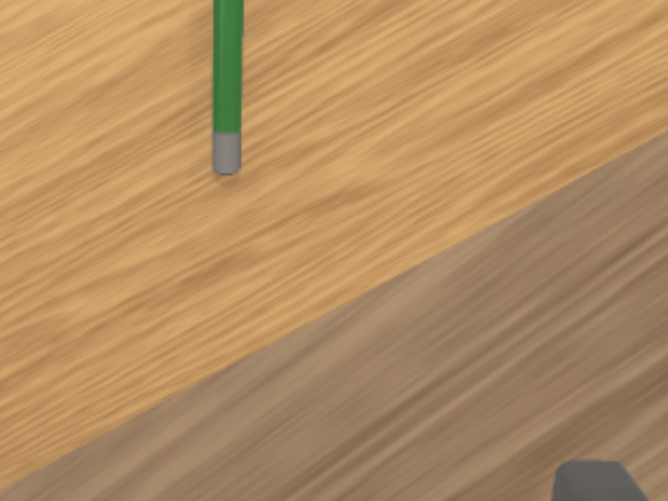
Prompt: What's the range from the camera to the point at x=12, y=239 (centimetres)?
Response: 30.1

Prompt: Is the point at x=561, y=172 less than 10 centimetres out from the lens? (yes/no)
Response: No.

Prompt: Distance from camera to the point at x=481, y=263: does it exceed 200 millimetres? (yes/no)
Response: Yes.

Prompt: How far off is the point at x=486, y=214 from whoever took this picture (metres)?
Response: 0.316

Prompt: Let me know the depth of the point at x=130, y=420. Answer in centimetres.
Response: 32.9

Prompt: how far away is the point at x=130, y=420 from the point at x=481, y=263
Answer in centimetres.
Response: 11.4

